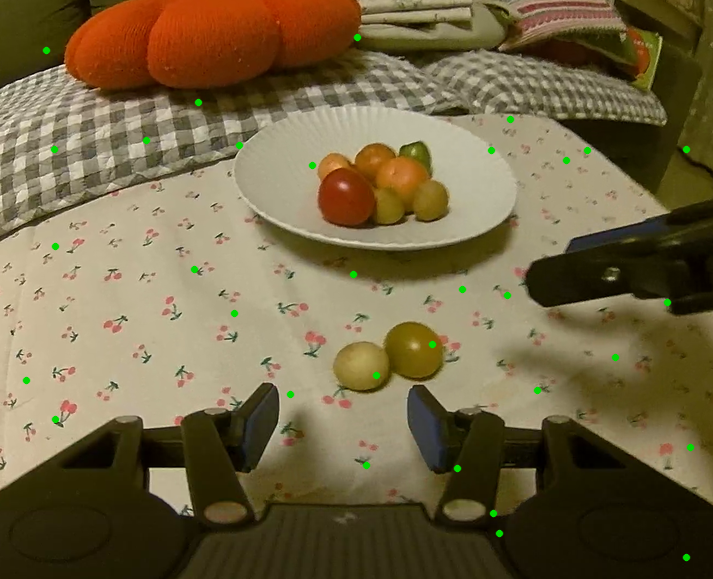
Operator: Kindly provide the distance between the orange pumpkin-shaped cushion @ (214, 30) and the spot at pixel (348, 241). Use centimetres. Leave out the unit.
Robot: 24.9
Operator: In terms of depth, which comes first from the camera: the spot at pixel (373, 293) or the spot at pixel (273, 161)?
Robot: spot at pixel (373, 293)
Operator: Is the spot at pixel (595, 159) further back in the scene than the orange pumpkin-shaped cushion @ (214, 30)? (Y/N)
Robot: Y.
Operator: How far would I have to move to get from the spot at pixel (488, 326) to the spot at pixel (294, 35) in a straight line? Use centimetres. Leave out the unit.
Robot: 32.2
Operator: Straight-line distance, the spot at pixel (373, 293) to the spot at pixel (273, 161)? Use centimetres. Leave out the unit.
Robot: 14.3
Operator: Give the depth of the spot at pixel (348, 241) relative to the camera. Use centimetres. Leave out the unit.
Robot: 22.2
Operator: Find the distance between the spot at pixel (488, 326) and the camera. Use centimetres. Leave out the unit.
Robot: 23.8
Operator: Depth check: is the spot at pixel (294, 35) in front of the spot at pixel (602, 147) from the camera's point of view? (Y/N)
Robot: Y.
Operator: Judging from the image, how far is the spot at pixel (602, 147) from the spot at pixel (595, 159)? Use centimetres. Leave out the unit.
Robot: 30.6
